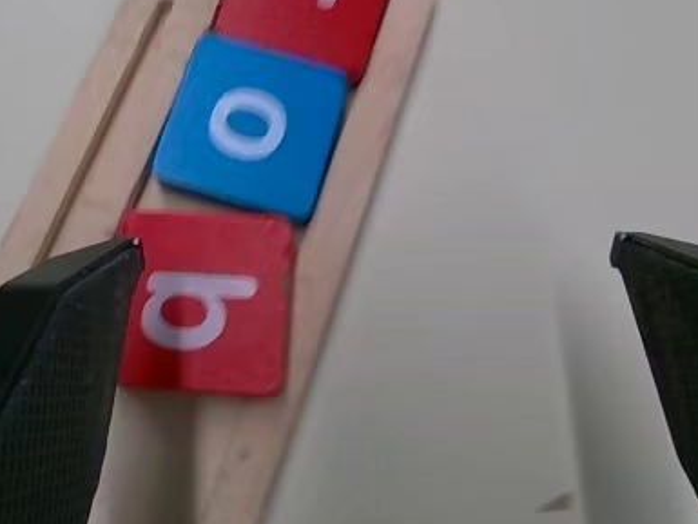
Based on this photo, what's the distance between the blue tile at pixel (254, 120) and the wooden tray at pixel (191, 461)?
a. 583 mm
b. 131 mm
c. 62 mm
d. 276 mm
Answer:
c. 62 mm
Give me the width of the blue tile, please.
a. 55 mm
b. 31 mm
c. 177 mm
d. 99 mm
Answer:
b. 31 mm
